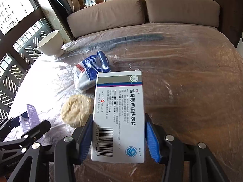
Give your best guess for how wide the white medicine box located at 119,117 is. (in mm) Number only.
49
